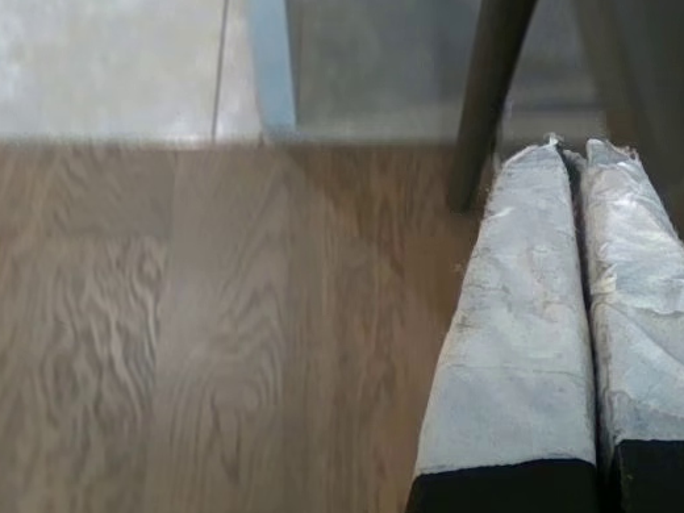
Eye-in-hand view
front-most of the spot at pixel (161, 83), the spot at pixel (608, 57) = spot at pixel (608, 57)
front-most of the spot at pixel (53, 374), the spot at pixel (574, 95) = spot at pixel (53, 374)
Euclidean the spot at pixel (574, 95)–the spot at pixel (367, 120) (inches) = 11.1
